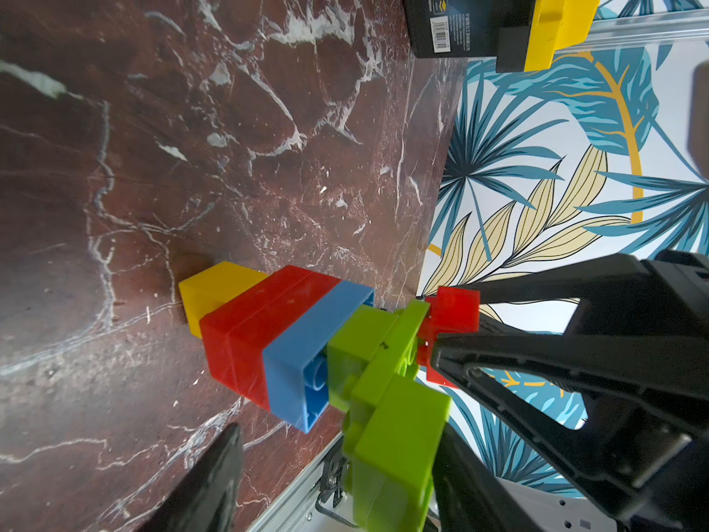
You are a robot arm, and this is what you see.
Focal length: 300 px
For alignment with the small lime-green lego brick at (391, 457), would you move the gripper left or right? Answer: right
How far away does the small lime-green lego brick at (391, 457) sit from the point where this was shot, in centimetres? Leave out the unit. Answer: 7.9
